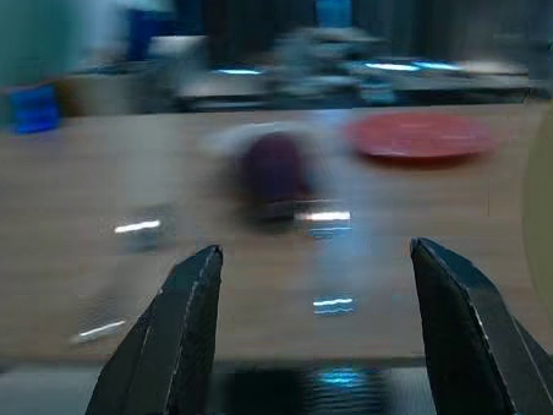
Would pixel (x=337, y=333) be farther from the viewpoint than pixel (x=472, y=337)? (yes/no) Yes.
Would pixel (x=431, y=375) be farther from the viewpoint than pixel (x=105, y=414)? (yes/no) Yes.
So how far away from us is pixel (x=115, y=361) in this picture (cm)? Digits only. 7.6
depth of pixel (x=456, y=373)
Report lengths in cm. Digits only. 8.3
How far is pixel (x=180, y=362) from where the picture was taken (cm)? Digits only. 7.5
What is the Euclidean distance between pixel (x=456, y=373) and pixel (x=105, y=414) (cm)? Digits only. 5.4
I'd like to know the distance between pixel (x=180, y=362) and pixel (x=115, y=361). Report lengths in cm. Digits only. 1.0
